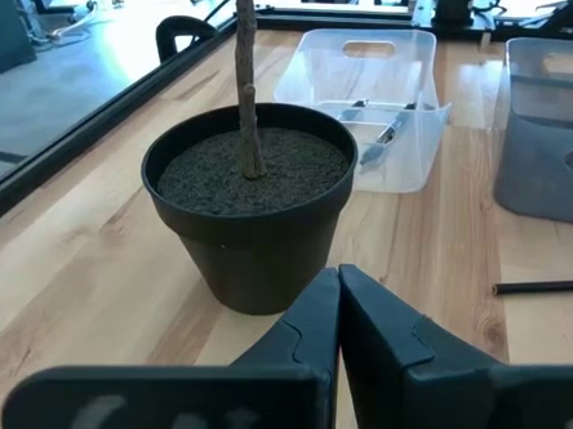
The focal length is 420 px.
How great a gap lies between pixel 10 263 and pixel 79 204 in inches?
3.01

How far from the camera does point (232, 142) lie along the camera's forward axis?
0.28 metres

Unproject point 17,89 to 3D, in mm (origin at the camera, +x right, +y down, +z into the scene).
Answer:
(-1667, -777, 2601)

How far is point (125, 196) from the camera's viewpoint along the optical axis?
38.4cm

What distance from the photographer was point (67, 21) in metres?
3.50

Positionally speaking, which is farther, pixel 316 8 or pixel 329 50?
pixel 316 8

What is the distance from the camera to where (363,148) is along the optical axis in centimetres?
34.4

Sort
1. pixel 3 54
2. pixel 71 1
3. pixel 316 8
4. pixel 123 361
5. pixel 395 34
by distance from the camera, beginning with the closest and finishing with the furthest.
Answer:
pixel 123 361 → pixel 395 34 → pixel 316 8 → pixel 3 54 → pixel 71 1

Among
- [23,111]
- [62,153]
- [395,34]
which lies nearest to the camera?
[62,153]

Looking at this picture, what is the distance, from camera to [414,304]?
276 millimetres

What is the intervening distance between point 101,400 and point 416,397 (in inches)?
1.51

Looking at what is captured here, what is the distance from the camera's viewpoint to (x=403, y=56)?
487 millimetres

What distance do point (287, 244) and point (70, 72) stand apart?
3091mm

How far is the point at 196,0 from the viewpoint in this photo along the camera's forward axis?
3467 mm

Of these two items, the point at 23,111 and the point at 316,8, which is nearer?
the point at 316,8

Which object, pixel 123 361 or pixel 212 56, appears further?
pixel 212 56

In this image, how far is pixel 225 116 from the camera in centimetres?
28.2

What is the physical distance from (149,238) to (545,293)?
0.964 ft

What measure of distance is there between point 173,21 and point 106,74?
238.4 centimetres

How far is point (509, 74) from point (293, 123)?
223 millimetres

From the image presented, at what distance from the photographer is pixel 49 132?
2.14 metres

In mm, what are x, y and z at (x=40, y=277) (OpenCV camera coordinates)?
(-181, 46, 310)

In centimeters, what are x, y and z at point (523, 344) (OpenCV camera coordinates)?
(14.4, 7.9, 24.9)
